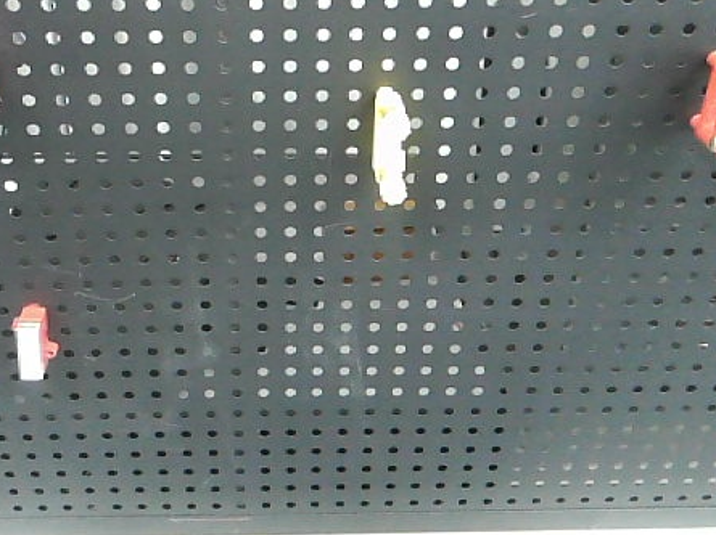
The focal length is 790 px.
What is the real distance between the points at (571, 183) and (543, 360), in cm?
11.7
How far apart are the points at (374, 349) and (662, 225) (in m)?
0.172
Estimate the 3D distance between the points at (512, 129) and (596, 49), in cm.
5.5
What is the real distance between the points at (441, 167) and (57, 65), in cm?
19.7
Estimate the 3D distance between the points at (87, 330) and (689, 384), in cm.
35.7
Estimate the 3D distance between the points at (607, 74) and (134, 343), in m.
0.292
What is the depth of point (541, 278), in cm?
44.0
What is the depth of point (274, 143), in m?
0.402
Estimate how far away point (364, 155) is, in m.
0.405
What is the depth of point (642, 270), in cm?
43.9
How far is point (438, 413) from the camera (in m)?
0.480
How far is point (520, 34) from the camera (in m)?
0.379
